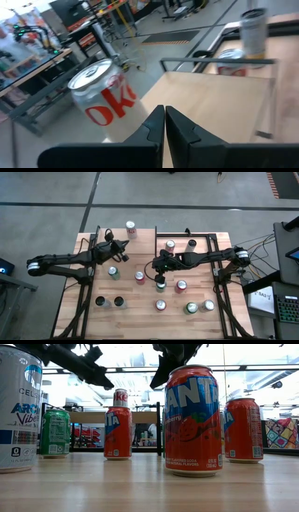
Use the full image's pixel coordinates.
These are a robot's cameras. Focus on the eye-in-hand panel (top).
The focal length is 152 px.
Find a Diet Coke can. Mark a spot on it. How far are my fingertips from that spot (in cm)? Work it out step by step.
Where the fingertips would meet: pixel (164, 111), depth ≈ 11.0 cm
Diet Coke can: pixel (101, 101), depth ≈ 15.3 cm
Forward = object depth - fingertip depth = 15.3 - 11.0 = 4.3 cm
Right of the fingertips ≈ -6.0 cm
Down from the fingertips ≈ -0.3 cm
Total distance = √(forward² + right² + down²) = √(4.3² + (-6.0)² + (-0.3)²) = 7.4 cm
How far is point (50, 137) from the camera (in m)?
2.192
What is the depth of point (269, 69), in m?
0.419
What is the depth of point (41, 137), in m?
2.286
